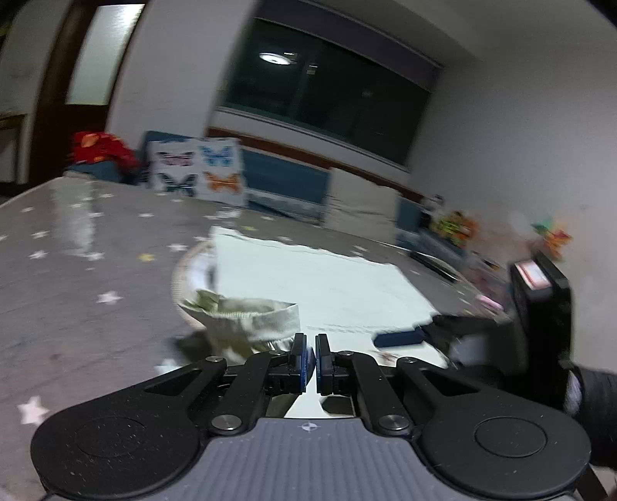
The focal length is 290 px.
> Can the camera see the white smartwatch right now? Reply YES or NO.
NO
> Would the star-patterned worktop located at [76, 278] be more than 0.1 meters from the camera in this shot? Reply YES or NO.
YES
